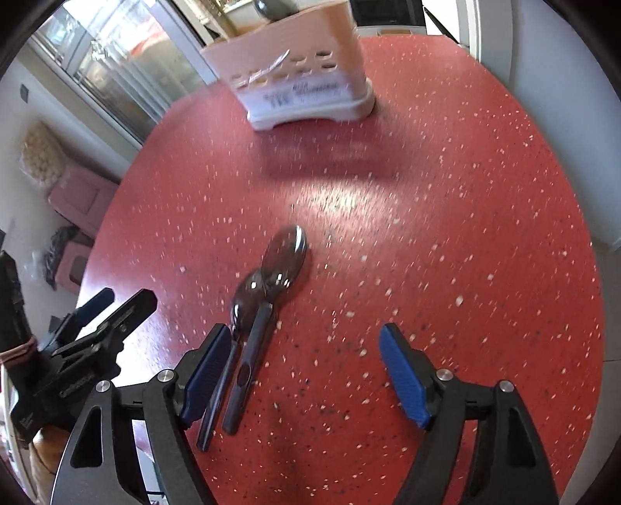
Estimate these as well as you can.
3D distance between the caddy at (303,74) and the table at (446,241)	194 millimetres
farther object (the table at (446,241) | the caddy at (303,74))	the caddy
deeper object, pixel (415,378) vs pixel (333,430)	pixel (333,430)
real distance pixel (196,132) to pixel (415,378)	437 millimetres
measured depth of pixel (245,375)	154 millimetres
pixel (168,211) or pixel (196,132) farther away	pixel (196,132)
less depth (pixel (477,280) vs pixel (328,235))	pixel (477,280)
